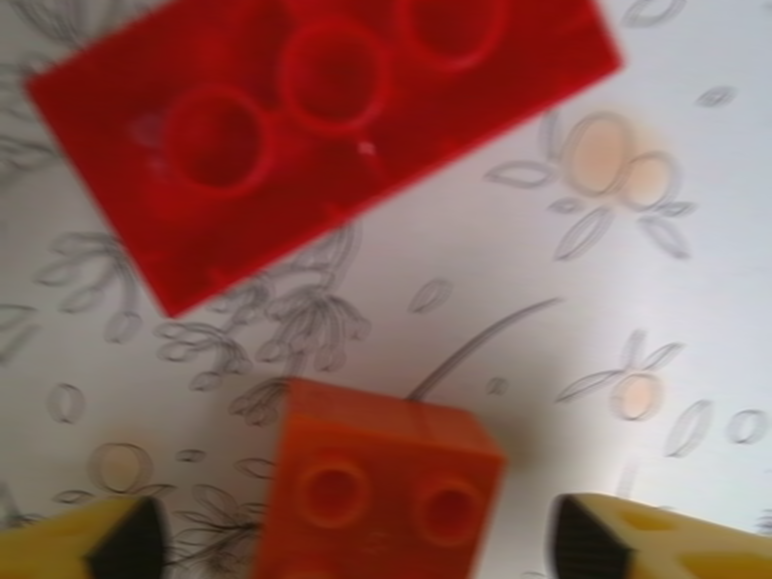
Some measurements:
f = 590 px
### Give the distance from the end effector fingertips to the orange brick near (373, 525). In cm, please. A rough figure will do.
About 1 cm.

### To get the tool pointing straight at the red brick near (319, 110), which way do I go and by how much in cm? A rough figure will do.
1 cm left; 6 cm up.

